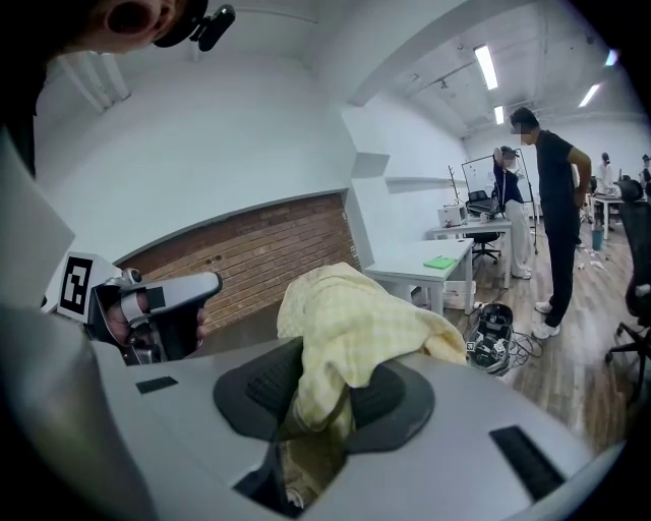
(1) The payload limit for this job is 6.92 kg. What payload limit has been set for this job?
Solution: The payload limit is 6.92 kg.
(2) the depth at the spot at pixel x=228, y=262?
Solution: approx. 90.5 centimetres
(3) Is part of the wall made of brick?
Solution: Yes, there is a section of brick wall.
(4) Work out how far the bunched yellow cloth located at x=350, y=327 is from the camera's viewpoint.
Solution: approx. 8.8 centimetres
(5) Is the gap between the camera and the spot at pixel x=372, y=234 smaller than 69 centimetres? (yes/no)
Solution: no
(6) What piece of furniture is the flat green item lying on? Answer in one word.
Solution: Table
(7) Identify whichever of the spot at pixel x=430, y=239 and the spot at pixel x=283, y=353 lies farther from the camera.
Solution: the spot at pixel x=430, y=239
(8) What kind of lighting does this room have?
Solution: Bright overhead strip lights
